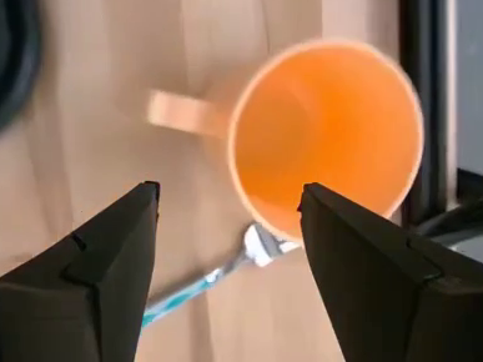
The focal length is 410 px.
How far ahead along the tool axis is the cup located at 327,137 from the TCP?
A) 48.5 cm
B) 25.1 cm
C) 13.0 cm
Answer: C) 13.0 cm
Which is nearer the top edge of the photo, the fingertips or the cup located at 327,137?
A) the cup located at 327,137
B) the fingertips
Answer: A) the cup located at 327,137
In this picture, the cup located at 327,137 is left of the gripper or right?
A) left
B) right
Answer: B) right
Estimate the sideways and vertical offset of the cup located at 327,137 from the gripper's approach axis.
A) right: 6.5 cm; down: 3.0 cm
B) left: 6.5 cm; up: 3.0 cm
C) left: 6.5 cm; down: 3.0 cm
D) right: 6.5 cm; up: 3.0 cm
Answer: A) right: 6.5 cm; down: 3.0 cm
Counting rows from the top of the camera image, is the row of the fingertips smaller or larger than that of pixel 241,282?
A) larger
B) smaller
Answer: B) smaller
